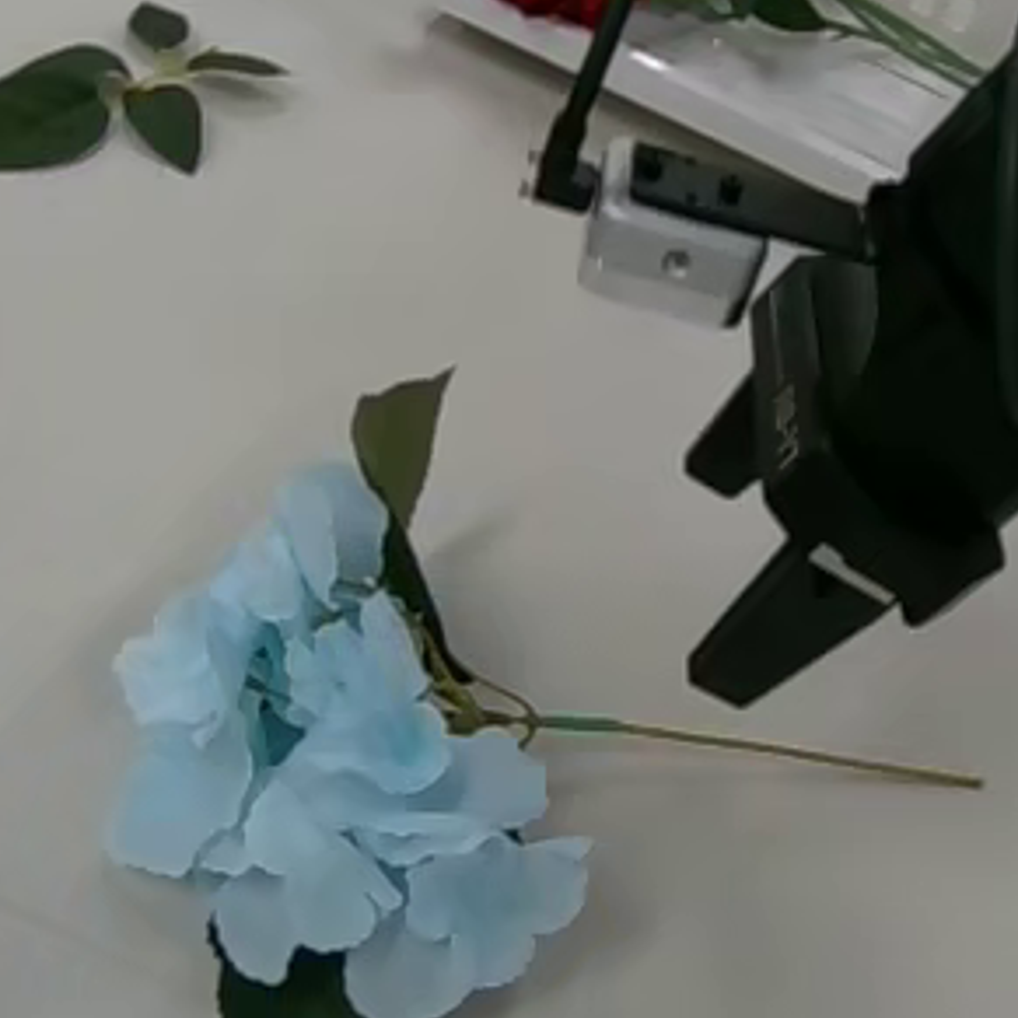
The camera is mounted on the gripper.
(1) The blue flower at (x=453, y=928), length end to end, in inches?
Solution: It comes to about 2.9 in.
